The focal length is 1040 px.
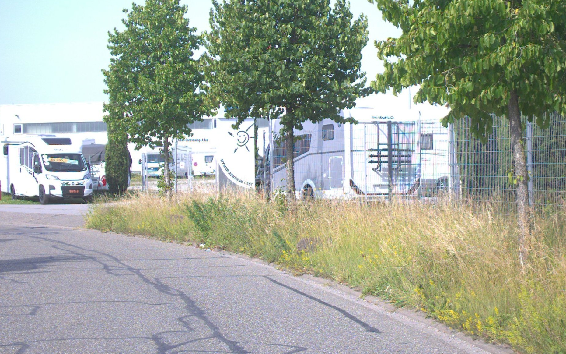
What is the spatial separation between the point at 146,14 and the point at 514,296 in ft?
56.9

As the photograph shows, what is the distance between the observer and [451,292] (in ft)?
31.3

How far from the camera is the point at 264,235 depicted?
16310mm

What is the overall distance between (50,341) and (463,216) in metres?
4.95

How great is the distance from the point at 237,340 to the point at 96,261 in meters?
7.07

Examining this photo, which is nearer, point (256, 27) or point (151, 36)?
point (256, 27)

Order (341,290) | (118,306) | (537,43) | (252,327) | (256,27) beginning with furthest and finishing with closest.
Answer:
(256,27)
(341,290)
(118,306)
(537,43)
(252,327)

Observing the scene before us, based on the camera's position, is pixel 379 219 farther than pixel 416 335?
Yes

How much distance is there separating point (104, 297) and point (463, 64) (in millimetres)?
4477

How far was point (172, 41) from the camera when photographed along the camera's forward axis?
23802 mm

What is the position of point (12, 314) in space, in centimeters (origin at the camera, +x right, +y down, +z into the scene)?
(-257, 130, 993)

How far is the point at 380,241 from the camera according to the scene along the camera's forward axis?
12.7 m

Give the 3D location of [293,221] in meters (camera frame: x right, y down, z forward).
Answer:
(0.15, 0.63, 14.94)

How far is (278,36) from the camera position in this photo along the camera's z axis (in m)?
16.9

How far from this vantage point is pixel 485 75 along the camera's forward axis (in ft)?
33.8

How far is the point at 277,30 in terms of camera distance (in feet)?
55.3

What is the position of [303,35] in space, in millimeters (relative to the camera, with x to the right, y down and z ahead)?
(353, -2407, 17903)

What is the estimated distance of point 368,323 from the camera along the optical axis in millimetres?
9312

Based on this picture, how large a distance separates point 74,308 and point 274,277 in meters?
3.49

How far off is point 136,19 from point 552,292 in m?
18.0

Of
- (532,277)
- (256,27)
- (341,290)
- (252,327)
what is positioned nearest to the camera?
(532,277)

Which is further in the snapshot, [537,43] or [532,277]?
[537,43]

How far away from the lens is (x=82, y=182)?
4192cm
